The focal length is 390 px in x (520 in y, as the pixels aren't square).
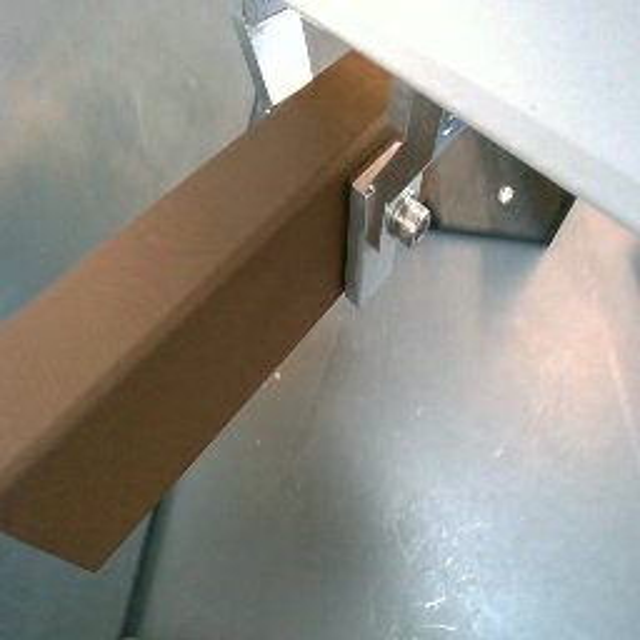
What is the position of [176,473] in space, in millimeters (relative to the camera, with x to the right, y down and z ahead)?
(-37, 31, 105)

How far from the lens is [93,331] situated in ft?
0.26

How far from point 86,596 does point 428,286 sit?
0.22 meters

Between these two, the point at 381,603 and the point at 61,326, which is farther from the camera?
the point at 381,603

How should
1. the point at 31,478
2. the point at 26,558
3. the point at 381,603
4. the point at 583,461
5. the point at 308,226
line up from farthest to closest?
the point at 583,461 > the point at 381,603 > the point at 26,558 > the point at 308,226 > the point at 31,478

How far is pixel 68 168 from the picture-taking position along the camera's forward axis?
196mm

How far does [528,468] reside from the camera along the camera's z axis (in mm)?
205

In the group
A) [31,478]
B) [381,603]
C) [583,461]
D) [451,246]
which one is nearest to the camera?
[31,478]

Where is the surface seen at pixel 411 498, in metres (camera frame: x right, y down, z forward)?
(0.050, 0.069, 0.198)

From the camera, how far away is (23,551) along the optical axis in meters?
0.15

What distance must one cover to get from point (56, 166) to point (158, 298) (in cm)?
15.4

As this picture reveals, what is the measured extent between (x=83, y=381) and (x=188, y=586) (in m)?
0.14

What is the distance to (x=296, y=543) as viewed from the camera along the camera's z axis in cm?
18.9

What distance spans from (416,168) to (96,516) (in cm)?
10.3

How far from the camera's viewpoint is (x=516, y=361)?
9.14 inches

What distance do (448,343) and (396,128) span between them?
0.15 m

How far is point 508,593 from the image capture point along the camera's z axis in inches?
7.11

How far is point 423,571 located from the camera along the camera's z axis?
0.605 ft

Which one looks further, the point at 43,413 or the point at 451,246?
the point at 451,246

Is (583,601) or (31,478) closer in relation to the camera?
(31,478)

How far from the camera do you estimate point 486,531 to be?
19.2 centimetres

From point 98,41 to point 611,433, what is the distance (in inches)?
13.28

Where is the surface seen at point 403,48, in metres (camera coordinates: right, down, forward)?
(0.016, -0.036, 0.069)
